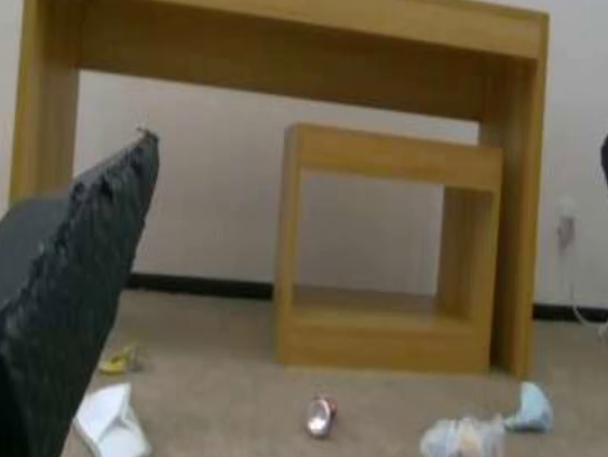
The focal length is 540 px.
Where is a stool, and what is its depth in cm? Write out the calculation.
Pixel: (324, 327)
Endpoints: (278, 243), (495, 258)
Size in pixels = √((495 − 278)² + (258 − 243)²) = 218 px
Physical size ≈ 60.1 cm
Depth = focal length × physical size / size in pixels = 540 × 60.1 / 218 = 148.9 cm
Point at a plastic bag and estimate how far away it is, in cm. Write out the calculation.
Pixel: (467, 445)
Endpoints: (420, 445), (503, 445)
Size in pixels = 503 − 420 = 83 px
Physical size ≈ 15.2 cm
Depth = focal length × physical size / size in pixels = 540 × 15.2 / 83 = 98.9 cm
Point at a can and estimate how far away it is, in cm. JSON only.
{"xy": [321, 411], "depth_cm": 106.6}
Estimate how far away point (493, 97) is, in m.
1.73
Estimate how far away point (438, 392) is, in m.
1.32
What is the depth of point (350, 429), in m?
1.10
